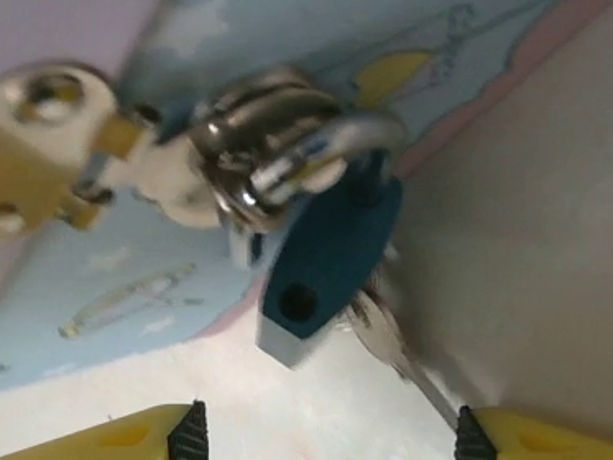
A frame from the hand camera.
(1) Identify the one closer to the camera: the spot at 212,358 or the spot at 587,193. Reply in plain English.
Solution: Of the spot at 587,193 and the spot at 212,358, the one nearer the lens is the spot at 587,193.
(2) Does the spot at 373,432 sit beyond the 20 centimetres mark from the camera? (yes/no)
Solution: No
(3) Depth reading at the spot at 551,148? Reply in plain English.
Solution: From the viewpoint of this photo, the spot at 551,148 is 8.3 centimetres away.
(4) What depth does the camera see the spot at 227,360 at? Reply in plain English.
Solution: The distance from the camera to the spot at 227,360 is 14.2 centimetres.
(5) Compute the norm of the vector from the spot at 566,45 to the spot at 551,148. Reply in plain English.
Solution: A string stretched from the spot at 566,45 to the spot at 551,148 would measure 1.3 centimetres.
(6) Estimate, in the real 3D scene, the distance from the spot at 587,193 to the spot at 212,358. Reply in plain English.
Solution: The real-world distance between the spot at 587,193 and the spot at 212,358 is approximately 9.3 centimetres.
